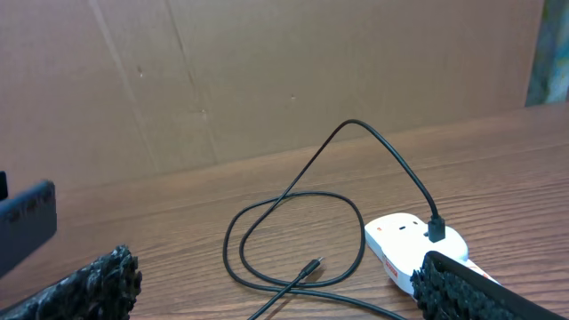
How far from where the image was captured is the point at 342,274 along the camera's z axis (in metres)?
0.306

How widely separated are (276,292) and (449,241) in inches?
6.99

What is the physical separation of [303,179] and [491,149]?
0.313 m

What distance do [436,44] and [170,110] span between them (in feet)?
1.786

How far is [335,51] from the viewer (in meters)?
0.550

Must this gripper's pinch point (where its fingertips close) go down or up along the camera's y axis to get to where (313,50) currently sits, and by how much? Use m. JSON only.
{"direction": "up", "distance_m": 0.243}

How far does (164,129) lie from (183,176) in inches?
4.34

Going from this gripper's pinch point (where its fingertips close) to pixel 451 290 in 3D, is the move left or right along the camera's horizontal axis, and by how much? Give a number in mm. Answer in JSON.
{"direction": "right", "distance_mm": 46}

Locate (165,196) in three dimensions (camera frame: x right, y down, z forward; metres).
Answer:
(-0.227, 0.073, 0.562)

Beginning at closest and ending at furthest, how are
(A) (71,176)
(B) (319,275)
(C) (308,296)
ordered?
(C) (308,296)
(B) (319,275)
(A) (71,176)

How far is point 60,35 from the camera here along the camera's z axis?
1.814 feet

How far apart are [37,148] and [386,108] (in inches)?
30.76

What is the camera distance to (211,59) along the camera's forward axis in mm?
564

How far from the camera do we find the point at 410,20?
1.720ft

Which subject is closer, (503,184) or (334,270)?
(334,270)

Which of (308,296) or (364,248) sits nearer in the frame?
(308,296)

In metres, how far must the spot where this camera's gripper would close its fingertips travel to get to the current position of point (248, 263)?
0.279

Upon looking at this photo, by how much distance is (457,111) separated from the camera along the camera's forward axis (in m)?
0.595

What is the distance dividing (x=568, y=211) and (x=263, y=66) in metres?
0.496

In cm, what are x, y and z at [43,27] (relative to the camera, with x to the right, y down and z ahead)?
(-45.8, -25.3, 54.8)

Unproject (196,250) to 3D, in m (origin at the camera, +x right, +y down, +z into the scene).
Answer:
(-0.119, 0.126, 0.398)

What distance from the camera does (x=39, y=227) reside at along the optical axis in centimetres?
29.1

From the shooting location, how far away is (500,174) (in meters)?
0.409

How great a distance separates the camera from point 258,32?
541mm

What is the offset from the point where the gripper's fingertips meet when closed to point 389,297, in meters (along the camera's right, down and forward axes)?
(0.103, 0.098, 0.179)

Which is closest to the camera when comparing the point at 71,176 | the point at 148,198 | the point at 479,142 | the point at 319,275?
the point at 319,275

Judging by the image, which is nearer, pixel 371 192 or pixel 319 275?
pixel 319 275
